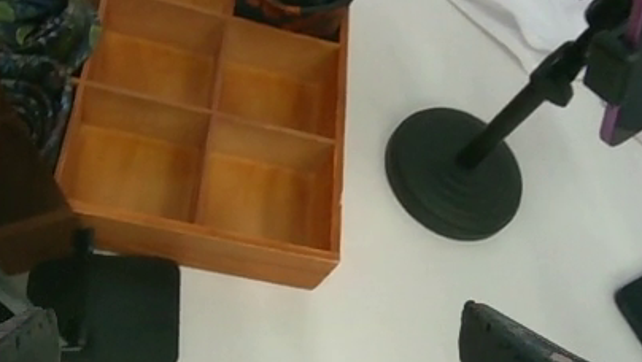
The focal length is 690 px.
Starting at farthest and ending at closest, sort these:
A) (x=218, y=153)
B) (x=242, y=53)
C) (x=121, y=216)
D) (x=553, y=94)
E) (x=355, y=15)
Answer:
(x=355, y=15), (x=242, y=53), (x=218, y=153), (x=553, y=94), (x=121, y=216)

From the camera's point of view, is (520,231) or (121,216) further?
(520,231)

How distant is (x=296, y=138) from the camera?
46.1 cm

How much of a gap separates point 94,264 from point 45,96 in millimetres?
105

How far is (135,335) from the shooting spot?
394mm

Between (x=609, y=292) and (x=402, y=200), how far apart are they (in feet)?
0.595

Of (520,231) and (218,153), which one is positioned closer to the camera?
(218,153)

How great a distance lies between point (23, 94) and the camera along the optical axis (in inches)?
16.00

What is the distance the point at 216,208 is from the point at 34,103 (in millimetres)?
133

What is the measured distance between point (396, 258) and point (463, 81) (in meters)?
0.190

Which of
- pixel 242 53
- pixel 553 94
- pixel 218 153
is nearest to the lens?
pixel 553 94

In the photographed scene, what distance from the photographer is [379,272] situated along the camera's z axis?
0.482 m

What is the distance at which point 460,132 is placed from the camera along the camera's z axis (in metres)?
0.548

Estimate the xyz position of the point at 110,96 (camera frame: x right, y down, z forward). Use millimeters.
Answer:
(-133, -53, 427)

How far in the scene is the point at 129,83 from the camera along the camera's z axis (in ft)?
1.582

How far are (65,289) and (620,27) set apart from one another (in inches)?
12.89

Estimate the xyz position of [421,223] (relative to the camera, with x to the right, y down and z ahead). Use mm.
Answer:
(73, 32, 515)

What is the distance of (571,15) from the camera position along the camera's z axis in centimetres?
68.7

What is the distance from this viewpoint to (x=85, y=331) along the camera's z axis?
384 mm

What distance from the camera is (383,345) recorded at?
17.92 inches

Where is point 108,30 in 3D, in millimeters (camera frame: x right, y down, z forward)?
(-154, -108, 495)

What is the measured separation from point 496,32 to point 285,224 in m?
0.298

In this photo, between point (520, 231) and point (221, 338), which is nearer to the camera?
point (221, 338)
